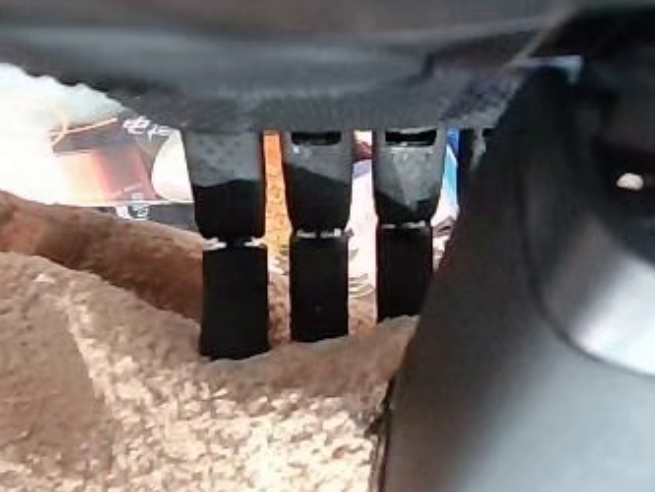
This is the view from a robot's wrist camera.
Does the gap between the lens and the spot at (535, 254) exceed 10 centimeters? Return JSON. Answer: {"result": false}
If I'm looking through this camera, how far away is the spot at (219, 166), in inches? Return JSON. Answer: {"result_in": 4.3}
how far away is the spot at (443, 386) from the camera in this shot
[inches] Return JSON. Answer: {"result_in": 3.0}
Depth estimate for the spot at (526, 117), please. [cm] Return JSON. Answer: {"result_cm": 6.1}
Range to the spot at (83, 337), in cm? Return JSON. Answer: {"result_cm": 11.3}
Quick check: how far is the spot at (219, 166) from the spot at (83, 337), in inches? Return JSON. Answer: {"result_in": 1.6}
